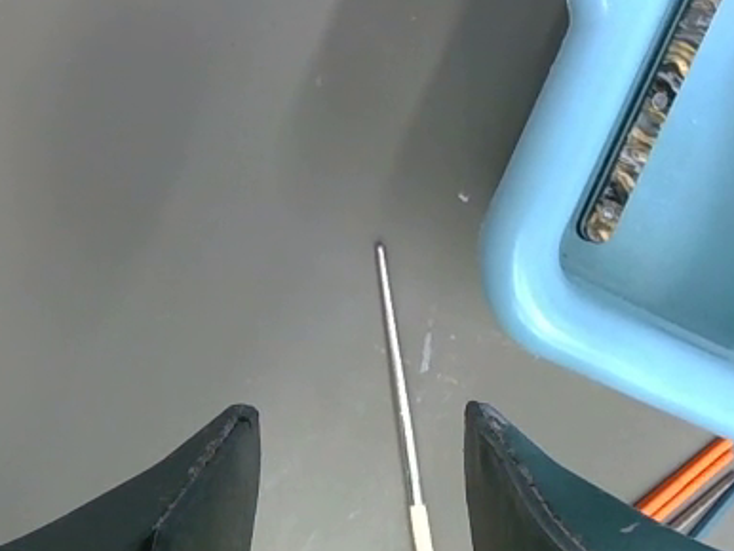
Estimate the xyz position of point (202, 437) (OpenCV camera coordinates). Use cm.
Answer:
(-2.7, 2.7, 12.1)

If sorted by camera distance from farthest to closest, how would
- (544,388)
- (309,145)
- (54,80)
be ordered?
(544,388) → (309,145) → (54,80)

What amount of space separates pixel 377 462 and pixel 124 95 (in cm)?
16.1

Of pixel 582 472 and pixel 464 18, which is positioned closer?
pixel 464 18

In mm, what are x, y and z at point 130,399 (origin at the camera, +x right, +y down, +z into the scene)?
(-83, 44, 255)

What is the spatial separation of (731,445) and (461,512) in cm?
13.0

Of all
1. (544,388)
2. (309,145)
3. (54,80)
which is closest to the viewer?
(54,80)

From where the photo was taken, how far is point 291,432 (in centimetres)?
27.4

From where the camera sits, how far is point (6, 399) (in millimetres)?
244

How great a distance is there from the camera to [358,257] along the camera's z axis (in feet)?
0.890

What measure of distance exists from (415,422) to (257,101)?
133 mm

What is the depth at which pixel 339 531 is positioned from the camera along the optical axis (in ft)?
0.937

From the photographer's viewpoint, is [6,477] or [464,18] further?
[464,18]

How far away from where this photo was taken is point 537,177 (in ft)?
0.615

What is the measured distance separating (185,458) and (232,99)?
0.545ft

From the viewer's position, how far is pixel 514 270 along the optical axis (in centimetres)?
18.9

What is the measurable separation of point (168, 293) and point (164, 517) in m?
0.175

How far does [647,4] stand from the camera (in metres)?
0.186

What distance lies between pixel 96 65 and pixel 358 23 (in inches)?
3.45

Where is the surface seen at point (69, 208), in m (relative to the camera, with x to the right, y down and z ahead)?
(-0.097, -0.022, 0.241)

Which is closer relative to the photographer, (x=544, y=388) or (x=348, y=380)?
(x=348, y=380)

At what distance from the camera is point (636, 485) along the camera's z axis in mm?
322

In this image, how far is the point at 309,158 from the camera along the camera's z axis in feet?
0.856
